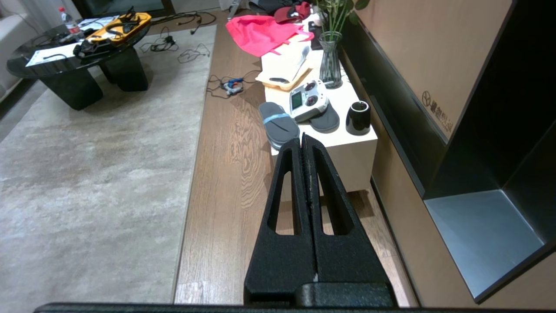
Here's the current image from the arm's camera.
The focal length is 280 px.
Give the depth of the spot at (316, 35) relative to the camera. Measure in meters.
Roughly 1.496 m from the viewpoint.
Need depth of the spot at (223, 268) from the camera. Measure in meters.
1.126 m or so.
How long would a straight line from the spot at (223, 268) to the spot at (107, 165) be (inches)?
Just about 39.0 in.
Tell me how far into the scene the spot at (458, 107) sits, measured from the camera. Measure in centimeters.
63.2 cm.
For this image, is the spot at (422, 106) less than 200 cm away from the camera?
Yes
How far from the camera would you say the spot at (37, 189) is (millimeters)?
1556 mm.
